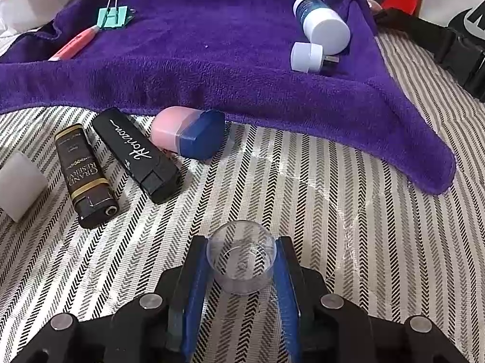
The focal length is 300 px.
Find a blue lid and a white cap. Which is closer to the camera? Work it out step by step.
Blue lid: pixel (201, 140), depth ~ 14.7 cm
White cap: pixel (305, 55), depth ~ 19.7 cm
Depths: 14.7 < 19.7
Answer: blue lid
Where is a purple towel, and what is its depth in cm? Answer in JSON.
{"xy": [204, 42], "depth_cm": 24.4}
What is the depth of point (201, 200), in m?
0.14
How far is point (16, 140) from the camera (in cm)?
17.7
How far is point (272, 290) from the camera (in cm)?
11.5
